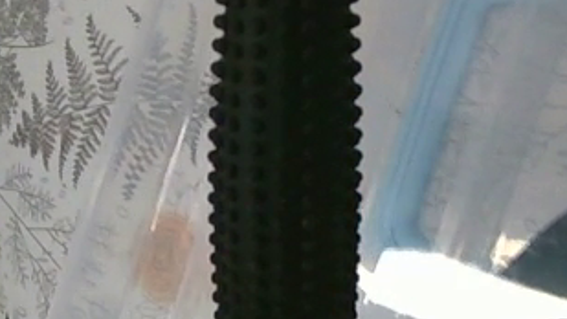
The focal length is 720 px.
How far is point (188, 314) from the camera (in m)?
0.32
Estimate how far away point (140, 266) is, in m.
0.34
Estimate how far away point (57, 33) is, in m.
0.40
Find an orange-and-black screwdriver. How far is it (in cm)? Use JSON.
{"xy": [283, 70], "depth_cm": 6.1}
